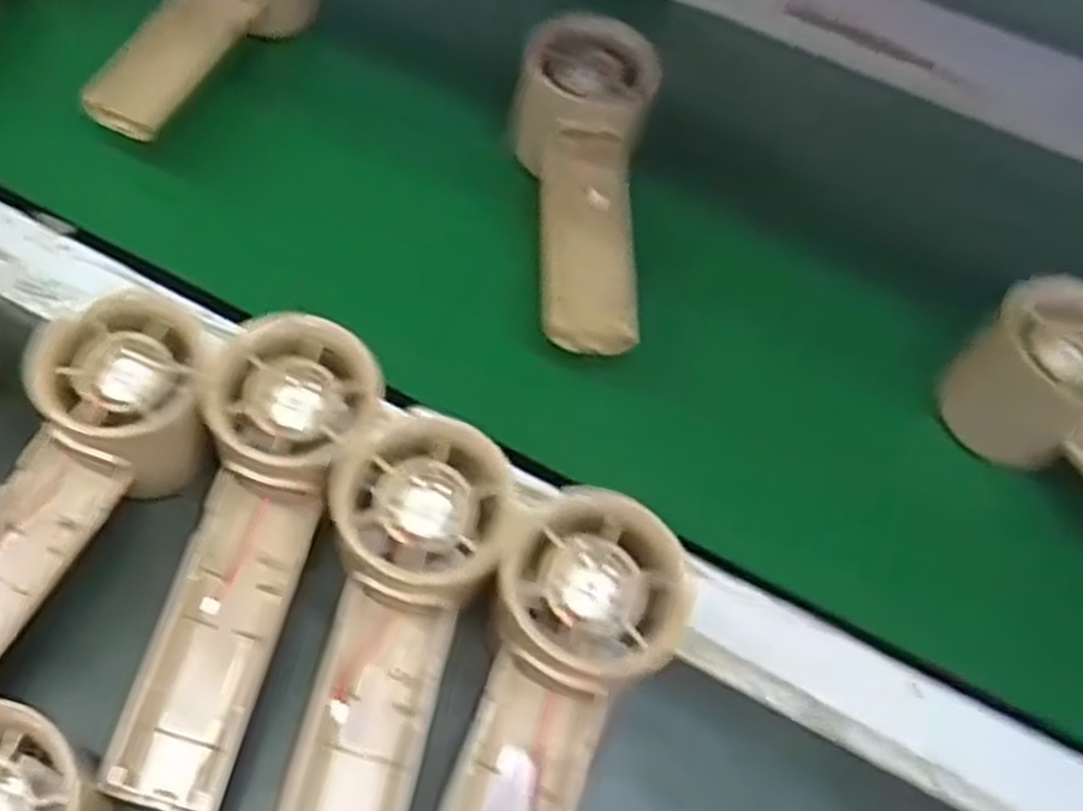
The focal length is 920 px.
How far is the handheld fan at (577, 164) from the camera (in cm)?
39.3
